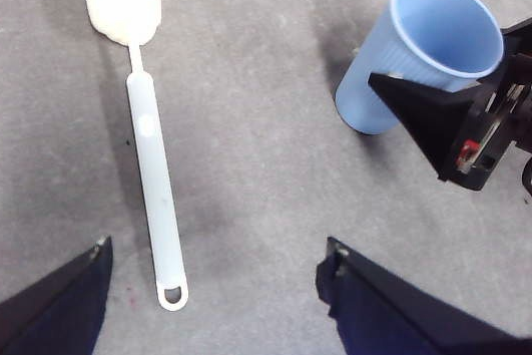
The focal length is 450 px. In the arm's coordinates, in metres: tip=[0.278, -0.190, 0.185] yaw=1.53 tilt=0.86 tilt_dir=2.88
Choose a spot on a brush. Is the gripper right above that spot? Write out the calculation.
Brush: at (148, 135)
Going straight down, the gripper lands at: (148, 329)
Offset right in the image ≈ -0.012 m
Offset up in the image ≈ 0.122 m
Image right, in the arm's axes = (cos(yaw), sin(yaw)) = (cos(1.53), sin(1.53)) = (0.041, 0.999)
Image up, in the arm's axes = (-sin(yaw), cos(yaw)) = (-0.999, 0.041)
Move = offset right × image right + offset up × image up = -0.012 × (0.041, 0.999) + 0.122 × (-0.999, 0.041) = (-0.122, -0.007) m
New position = tip + move = (0.278, -0.190) + (-0.122, -0.007) = (0.156, -0.197) m
Distance to move = √((-0.122)² + (-0.007)²) = 0.122 m
Lined up (within 0.02 m)? 0.122 ≥ 0.02, so no
